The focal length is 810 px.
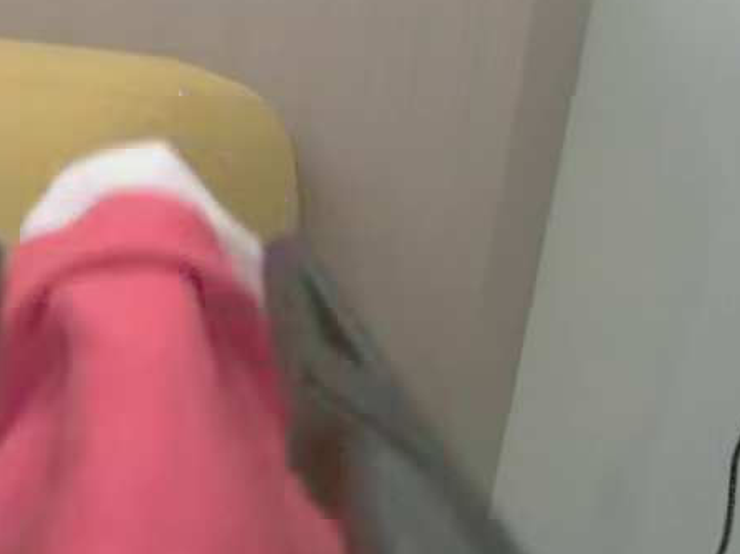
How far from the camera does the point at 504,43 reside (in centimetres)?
78.3

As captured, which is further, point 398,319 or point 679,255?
point 679,255

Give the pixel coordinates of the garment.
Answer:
(126, 493)

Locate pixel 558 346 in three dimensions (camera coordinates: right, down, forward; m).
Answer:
(0.206, 0.077, 1.039)

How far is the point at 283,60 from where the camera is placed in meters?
0.864

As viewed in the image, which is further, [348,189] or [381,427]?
[348,189]

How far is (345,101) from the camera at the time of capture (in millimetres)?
845

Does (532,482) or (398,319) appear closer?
(398,319)

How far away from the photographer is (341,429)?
0.085 m

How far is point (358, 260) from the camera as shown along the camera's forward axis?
0.857 metres

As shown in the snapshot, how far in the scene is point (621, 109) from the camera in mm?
976

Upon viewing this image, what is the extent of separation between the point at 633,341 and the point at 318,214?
0.380 meters

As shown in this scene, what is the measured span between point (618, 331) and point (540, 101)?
0.289 m

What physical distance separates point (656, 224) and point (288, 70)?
0.425 metres

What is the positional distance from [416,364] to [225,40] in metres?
0.402

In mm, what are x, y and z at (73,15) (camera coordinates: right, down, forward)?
(-368, -335, 967)

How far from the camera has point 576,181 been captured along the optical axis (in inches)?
39.59

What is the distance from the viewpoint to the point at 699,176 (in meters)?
0.958
